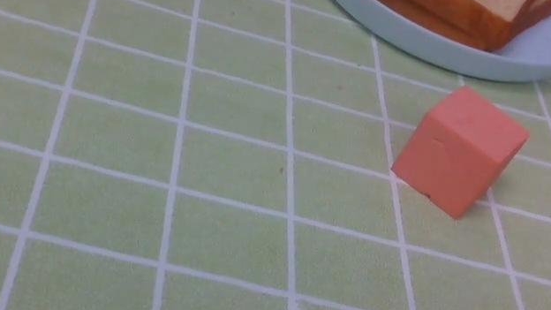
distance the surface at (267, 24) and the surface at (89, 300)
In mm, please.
around 197mm
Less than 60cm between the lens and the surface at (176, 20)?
yes
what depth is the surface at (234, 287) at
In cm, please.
around 26.6cm
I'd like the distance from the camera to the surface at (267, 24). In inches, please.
around 15.6in
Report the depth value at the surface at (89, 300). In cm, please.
around 24.1cm
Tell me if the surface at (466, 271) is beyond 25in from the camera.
no
